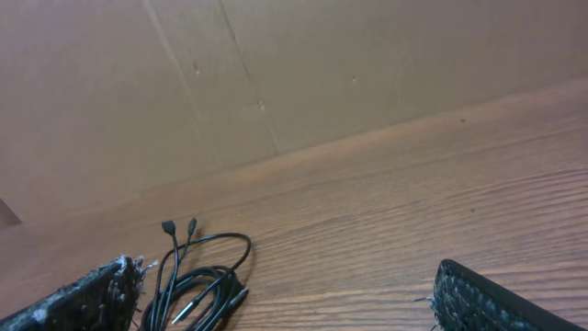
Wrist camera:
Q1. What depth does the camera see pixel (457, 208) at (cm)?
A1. 34.3cm

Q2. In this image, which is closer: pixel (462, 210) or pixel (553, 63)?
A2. pixel (462, 210)

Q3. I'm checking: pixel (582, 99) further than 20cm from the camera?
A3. yes

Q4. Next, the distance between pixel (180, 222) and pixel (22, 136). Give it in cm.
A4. 52.1cm

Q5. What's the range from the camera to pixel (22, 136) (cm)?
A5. 72.5cm

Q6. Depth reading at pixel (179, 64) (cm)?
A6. 59.8cm

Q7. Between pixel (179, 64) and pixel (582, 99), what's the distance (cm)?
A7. 69.0cm

